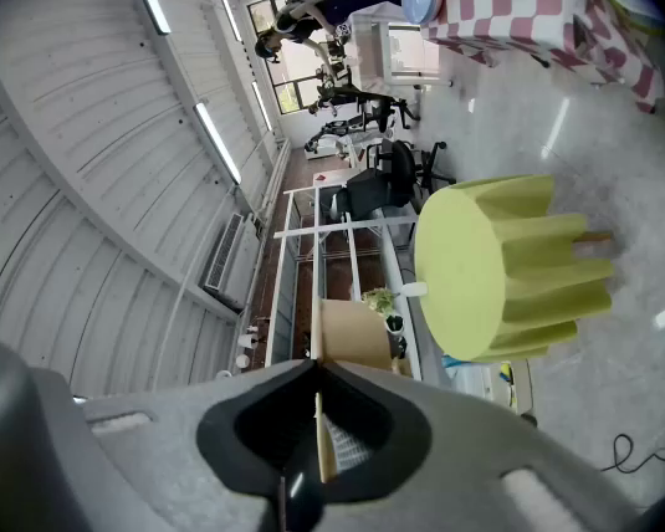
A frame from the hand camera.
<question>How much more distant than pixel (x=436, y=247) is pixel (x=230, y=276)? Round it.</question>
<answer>Approximately 1.6 metres.</answer>
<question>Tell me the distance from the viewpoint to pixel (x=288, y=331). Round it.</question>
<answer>Approximately 2.4 metres.</answer>
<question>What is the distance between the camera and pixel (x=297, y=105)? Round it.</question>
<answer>Approximately 5.0 metres.</answer>
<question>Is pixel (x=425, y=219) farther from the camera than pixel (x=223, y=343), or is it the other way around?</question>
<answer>Pixel (x=223, y=343).</answer>
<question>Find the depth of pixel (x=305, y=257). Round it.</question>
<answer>Approximately 3.1 metres.</answer>
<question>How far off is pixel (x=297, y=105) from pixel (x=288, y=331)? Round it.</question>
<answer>Approximately 6.7 metres.</answer>
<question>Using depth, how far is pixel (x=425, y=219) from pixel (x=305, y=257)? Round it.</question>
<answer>Approximately 2.4 metres.</answer>
